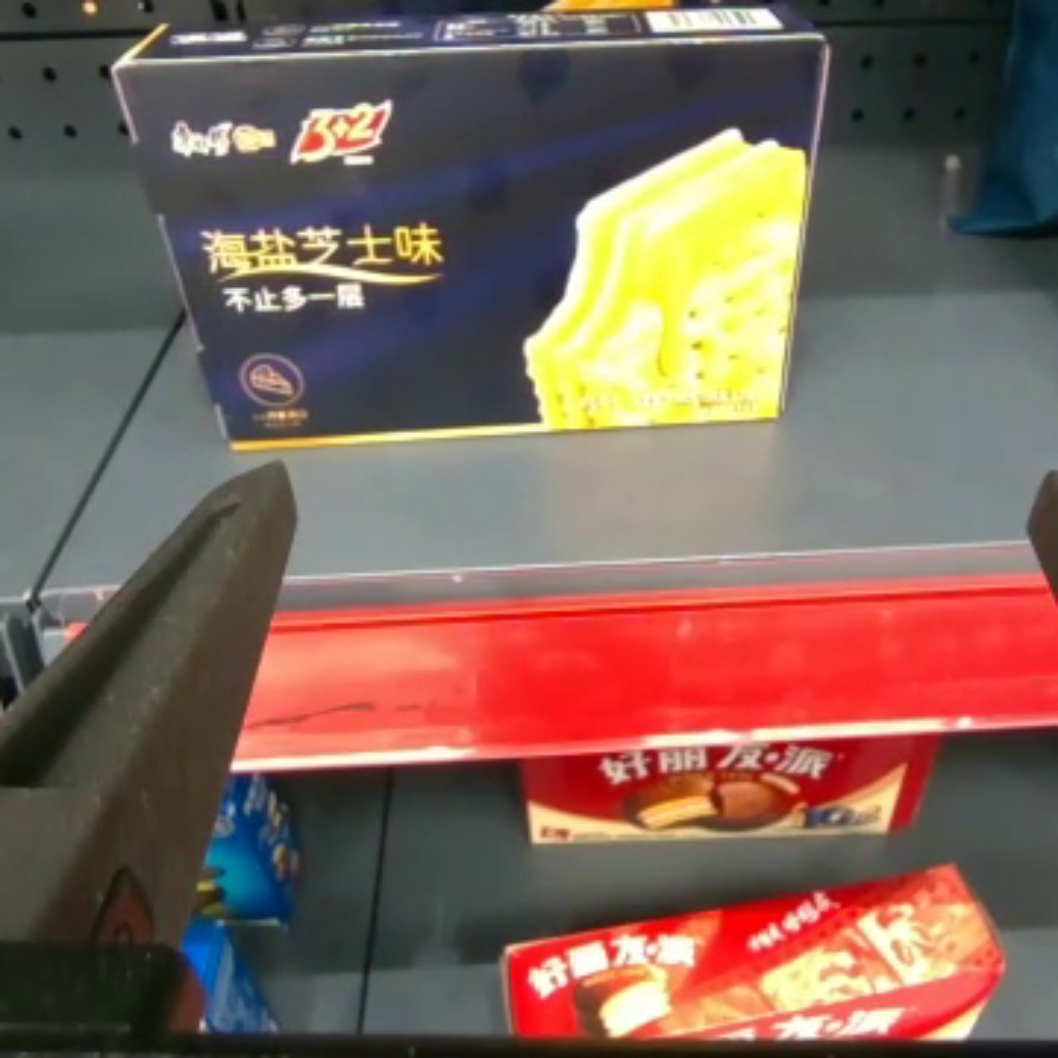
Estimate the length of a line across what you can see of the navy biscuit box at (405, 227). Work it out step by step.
True size: about 16.7 cm
Edge pixels: (169, 238), (804, 211)
Size in the image = sqrt((804 - 169)^2 + (238 - 211)^2) = 636 px
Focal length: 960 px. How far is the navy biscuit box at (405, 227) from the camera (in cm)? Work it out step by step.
Distance from the camera = focal length * true size / size in the image = 960 * 16.7 / 636 = 25.2 cm
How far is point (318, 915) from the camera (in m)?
0.60
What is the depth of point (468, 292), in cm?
26.2
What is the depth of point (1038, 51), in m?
0.35
